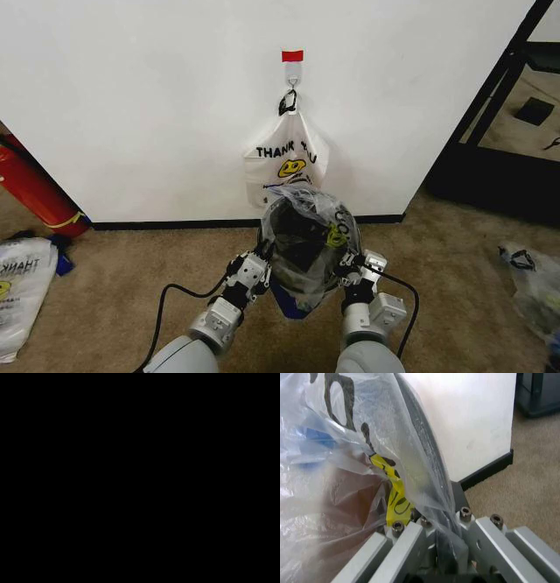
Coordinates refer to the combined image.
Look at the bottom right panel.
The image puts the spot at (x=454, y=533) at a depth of 91 mm.
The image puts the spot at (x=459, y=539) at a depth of 89 mm.
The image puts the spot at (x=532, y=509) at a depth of 471 mm.
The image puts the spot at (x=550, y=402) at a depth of 646 mm.
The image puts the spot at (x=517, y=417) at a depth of 741 mm.
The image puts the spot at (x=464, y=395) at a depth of 429 mm.
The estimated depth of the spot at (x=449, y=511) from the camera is 91 mm.
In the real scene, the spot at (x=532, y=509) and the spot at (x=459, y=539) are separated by 524 mm, point to point.
